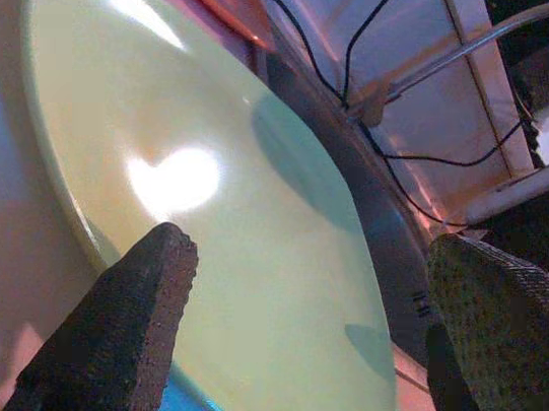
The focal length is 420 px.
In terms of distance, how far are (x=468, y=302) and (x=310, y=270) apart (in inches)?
5.57

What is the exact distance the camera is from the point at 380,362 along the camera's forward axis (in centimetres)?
21.7

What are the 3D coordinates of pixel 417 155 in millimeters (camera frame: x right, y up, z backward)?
(262, 90, -748)

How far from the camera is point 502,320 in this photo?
0.07m

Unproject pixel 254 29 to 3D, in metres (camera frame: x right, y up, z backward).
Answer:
(-0.018, 0.156, -0.366)

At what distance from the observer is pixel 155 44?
187 mm

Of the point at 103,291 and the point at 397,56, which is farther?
the point at 397,56

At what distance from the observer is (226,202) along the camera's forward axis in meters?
0.19

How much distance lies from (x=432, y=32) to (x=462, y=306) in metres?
0.60

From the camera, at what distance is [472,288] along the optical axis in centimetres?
8.4

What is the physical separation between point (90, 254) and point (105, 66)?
7.8 cm

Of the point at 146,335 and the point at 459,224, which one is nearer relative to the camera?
the point at 146,335

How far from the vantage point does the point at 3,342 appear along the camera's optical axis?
3.72 inches

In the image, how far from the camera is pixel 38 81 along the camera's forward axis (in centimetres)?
11.2

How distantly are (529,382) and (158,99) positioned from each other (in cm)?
16.6

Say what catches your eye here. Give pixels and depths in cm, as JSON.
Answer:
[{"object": "plate", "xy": [247, 225], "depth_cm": 19.6}]

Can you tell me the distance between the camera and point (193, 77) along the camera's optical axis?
0.21m

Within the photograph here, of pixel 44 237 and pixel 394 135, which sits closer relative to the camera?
pixel 44 237
